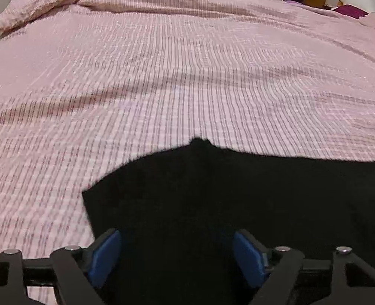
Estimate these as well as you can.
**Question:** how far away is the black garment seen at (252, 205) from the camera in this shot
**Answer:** about 24 cm

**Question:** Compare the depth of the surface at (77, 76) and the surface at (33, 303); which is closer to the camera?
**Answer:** the surface at (33, 303)

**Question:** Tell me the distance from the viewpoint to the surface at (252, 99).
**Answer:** about 40 cm

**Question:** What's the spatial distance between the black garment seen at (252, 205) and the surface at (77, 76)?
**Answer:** about 36 cm

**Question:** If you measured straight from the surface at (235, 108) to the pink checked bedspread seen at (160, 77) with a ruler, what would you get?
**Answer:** about 12 cm

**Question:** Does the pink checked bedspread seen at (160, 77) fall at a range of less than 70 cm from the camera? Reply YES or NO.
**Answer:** YES

